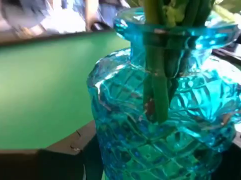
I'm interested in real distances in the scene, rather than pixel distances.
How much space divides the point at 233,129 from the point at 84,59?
39.7 cm

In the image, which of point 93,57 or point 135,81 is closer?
point 135,81

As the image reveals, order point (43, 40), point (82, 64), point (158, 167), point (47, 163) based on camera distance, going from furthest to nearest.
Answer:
1. point (43, 40)
2. point (82, 64)
3. point (158, 167)
4. point (47, 163)

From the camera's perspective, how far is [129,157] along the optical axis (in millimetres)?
66

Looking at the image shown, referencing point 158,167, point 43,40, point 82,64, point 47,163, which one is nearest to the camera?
point 47,163

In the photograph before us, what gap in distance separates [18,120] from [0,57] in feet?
0.679

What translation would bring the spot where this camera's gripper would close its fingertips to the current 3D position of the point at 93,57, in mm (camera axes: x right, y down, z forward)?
(-89, -108, 333)

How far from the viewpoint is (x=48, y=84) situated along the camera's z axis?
1.017ft

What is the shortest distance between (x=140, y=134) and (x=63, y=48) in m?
0.449

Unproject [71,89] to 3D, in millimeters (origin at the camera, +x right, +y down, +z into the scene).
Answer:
(-90, 0, 308)

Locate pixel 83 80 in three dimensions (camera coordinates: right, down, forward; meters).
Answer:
(-0.075, -0.020, 0.340)

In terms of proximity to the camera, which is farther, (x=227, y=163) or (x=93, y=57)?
(x=93, y=57)

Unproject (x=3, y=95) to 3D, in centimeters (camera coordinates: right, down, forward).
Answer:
(-18.4, 0.9, 26.9)

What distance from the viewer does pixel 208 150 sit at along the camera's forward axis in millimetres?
59

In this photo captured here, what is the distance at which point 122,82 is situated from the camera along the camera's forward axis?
64 millimetres

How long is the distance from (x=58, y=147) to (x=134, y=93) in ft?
0.115

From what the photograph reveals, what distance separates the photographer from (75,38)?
1.763 ft

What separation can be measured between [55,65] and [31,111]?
6.01 inches

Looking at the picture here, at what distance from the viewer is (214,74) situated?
0.195 feet

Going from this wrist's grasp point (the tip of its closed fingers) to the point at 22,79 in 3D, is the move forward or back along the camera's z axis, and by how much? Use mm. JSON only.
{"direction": "forward", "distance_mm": 203}

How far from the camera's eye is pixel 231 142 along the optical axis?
0.061m

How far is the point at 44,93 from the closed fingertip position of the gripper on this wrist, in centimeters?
23.2

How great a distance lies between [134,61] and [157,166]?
44 mm

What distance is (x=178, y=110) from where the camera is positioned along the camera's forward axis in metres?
0.057

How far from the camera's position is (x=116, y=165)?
72 millimetres

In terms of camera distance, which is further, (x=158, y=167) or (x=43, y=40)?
(x=43, y=40)

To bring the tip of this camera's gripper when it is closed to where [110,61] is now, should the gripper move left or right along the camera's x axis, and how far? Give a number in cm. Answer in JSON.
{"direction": "left", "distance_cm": 2.3}
